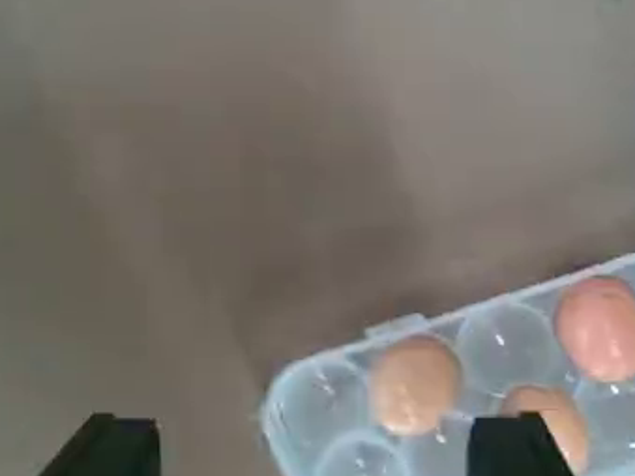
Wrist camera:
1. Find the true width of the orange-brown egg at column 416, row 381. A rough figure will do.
The orange-brown egg at column 416, row 381 measures 4 centimeters across.
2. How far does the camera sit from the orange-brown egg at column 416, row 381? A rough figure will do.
The camera is separated from the orange-brown egg at column 416, row 381 by 34 centimeters.
